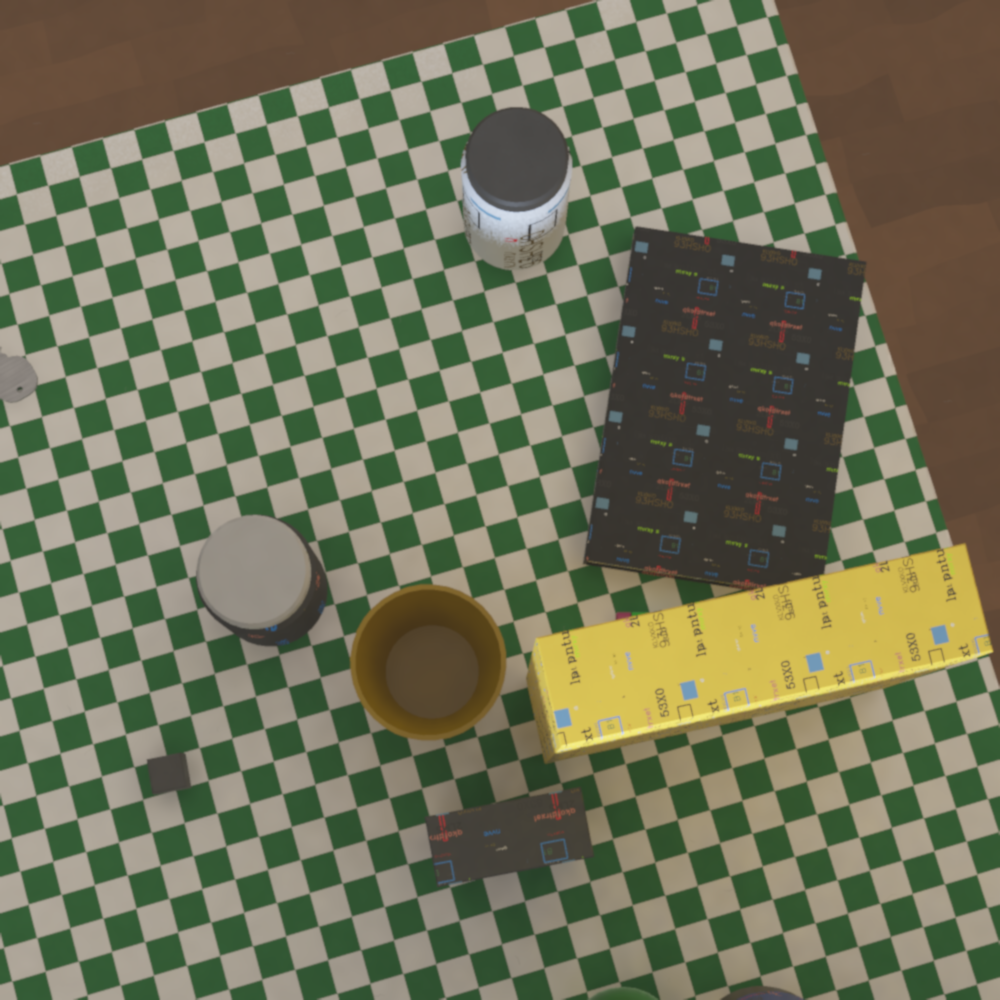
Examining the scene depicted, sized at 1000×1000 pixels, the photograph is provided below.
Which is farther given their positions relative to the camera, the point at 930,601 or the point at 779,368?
the point at 779,368

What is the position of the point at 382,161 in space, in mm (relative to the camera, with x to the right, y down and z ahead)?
(-74, -214, 1323)

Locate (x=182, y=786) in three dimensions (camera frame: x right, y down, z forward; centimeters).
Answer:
(-18.9, 17.0, 124.2)

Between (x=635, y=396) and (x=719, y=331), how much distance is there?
0.07m

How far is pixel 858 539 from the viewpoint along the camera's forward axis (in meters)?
1.29

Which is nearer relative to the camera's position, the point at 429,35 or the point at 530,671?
the point at 530,671

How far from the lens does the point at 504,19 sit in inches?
86.12

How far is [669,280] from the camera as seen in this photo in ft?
4.23

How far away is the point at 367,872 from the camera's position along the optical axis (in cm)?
125.5

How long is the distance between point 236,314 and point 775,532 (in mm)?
361

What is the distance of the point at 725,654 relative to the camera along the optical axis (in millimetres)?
987

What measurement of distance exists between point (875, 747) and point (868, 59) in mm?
1110

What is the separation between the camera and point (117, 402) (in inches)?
51.12

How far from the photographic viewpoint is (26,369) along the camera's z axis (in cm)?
129.8

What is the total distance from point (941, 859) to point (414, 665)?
33.8cm

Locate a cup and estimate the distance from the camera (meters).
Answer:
(428,662), 1.271 meters

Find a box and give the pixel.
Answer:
[509,837]

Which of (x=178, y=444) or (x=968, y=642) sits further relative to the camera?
(x=178, y=444)

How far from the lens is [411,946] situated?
4.098 ft
